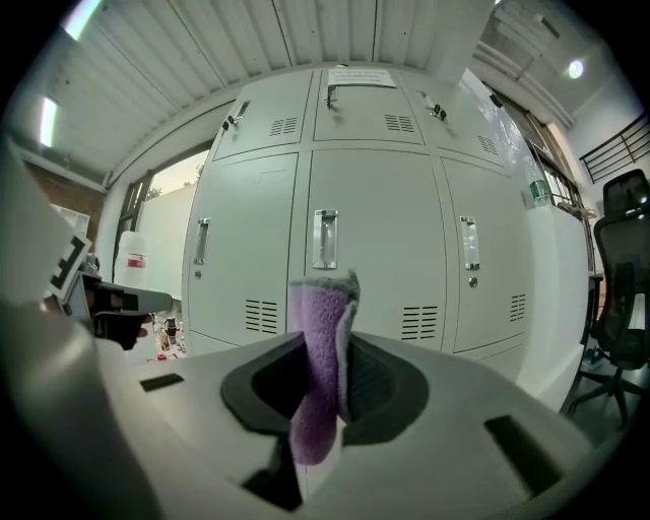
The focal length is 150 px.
closer to viewer the cloth vs point column 325, row 246 = the cloth
straight-line distance point column 327, row 192 to point column 243, row 337 = 33.5 cm
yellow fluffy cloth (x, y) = no yellow fluffy cloth in this image
